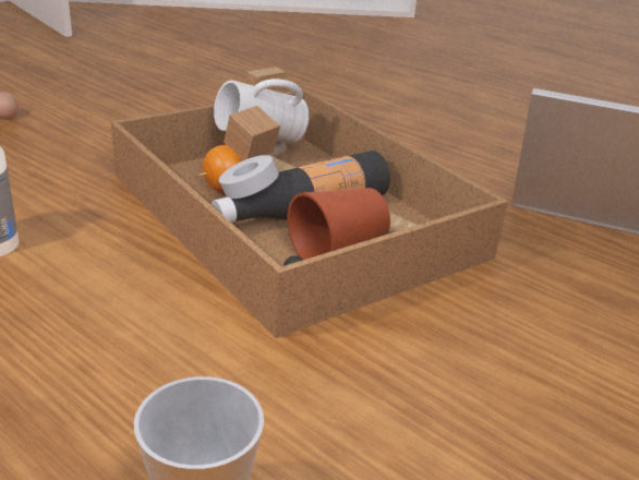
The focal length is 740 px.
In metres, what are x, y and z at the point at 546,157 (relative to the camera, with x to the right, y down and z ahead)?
(0.267, -0.097, 0.878)

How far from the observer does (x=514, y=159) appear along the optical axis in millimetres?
1114

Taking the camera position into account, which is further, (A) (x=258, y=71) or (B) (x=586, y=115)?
(A) (x=258, y=71)

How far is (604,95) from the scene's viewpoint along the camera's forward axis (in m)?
1.406

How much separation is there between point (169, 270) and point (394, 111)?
599mm

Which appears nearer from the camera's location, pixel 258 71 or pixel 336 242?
pixel 336 242

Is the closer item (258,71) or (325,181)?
(325,181)

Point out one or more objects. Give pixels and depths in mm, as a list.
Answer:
- laptop (631, 170): 845 mm
- mug (268, 103): 967 mm
- cup (342, 216): 769 mm

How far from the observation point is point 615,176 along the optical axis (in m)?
0.862

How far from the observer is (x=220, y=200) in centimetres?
83.6

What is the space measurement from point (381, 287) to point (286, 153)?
1.218ft

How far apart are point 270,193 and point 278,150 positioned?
196 millimetres

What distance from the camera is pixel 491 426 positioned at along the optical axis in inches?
24.51

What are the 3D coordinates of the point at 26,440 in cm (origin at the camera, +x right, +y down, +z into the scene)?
(-22.9, 15.7, 57.0)

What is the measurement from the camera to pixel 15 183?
36.92 inches

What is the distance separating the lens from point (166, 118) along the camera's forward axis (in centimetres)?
97.6

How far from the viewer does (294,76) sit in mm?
1378

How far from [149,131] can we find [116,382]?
1.414 ft
